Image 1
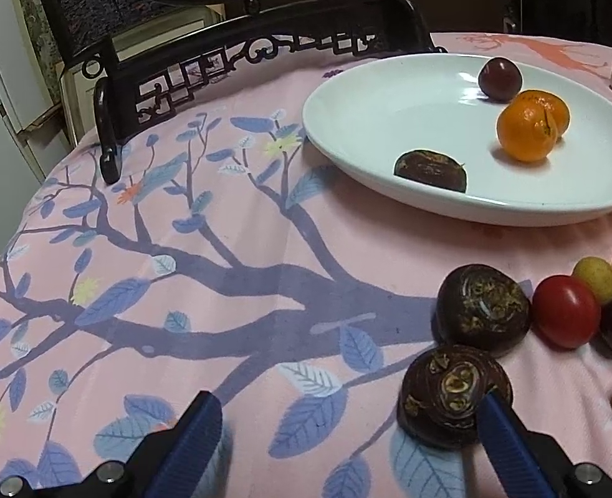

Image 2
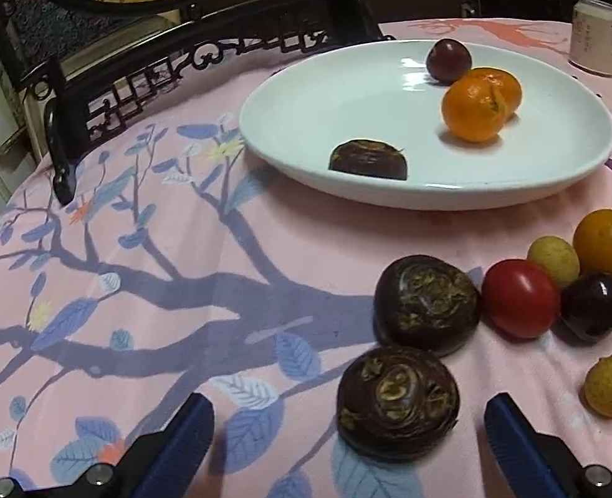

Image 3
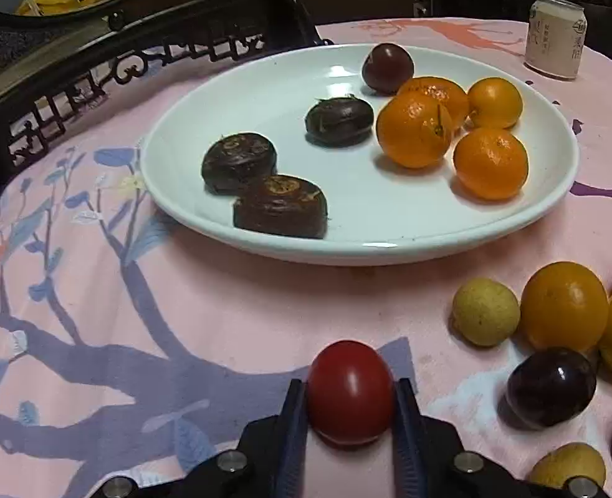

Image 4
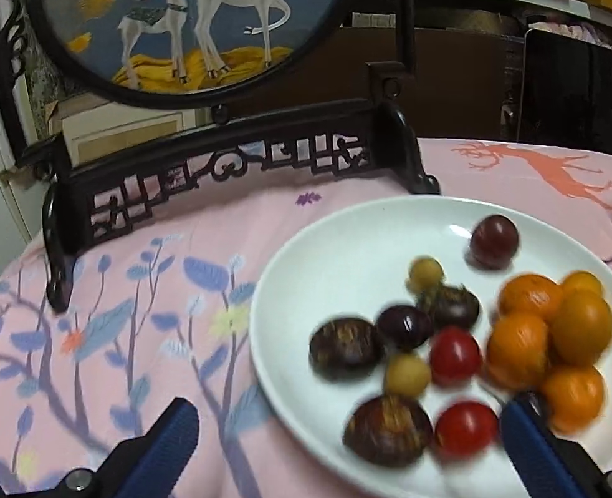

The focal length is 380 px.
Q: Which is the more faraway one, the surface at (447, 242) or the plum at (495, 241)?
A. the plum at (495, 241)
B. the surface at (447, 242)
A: B
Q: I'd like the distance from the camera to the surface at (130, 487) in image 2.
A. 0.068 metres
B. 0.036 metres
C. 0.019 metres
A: A
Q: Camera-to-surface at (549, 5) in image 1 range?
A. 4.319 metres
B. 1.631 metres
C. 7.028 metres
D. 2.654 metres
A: B
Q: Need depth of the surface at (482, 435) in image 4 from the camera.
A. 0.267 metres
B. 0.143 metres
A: B
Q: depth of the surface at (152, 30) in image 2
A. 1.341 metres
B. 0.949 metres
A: B
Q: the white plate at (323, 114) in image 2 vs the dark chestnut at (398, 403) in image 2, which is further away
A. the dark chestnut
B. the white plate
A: B
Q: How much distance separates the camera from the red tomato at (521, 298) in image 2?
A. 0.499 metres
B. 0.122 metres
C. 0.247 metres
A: B
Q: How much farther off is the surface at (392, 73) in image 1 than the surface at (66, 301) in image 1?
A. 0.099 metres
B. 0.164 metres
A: A
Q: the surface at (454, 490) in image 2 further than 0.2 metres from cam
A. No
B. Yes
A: A
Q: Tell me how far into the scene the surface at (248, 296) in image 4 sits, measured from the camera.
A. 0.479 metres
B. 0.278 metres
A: B
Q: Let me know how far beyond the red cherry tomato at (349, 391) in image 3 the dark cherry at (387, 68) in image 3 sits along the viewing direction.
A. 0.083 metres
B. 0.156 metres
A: B
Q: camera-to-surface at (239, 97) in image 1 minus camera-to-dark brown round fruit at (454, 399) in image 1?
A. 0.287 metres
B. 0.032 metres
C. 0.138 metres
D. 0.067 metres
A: A
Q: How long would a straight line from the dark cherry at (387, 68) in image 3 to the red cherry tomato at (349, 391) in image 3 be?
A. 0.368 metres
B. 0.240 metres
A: B
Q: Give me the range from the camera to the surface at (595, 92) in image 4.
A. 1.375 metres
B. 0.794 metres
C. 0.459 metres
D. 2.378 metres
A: B
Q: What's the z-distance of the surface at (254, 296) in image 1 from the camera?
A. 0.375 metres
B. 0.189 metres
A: B
